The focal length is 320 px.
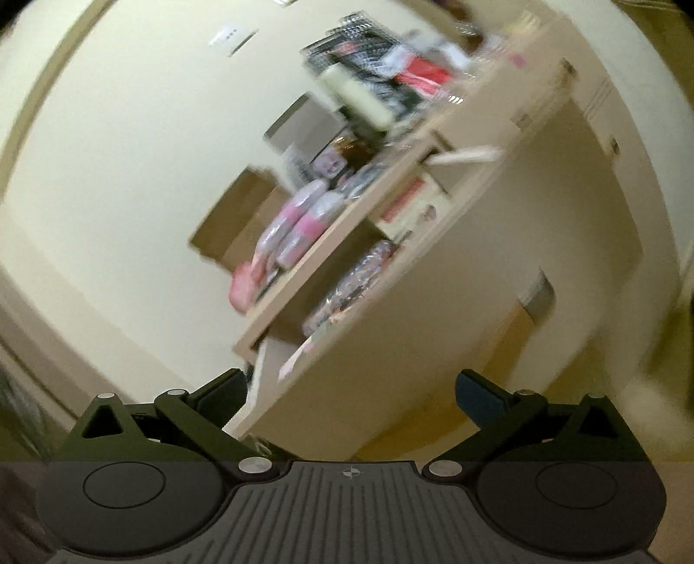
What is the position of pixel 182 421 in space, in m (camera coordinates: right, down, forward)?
(-0.046, 0.034, 0.075)

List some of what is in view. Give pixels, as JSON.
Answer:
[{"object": "open drawer", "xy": [434, 277]}]

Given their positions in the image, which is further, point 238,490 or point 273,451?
point 273,451

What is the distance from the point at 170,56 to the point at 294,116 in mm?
408

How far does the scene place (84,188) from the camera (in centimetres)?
64.0

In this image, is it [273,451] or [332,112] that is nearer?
[273,451]

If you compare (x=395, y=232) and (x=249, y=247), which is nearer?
(x=395, y=232)

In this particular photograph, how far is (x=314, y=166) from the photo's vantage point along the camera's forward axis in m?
0.60

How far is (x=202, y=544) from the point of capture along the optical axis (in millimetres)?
37

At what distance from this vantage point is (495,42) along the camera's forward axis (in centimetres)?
42.7

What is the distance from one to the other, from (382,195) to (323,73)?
0.33 meters

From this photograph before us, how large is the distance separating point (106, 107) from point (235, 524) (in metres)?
1.01

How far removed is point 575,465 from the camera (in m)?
0.05

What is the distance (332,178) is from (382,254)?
28.2cm

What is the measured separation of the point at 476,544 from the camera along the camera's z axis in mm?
38

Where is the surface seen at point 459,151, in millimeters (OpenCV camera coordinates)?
(135, -182, 356)

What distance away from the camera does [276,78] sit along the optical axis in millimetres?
634

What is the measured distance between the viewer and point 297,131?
0.68 m
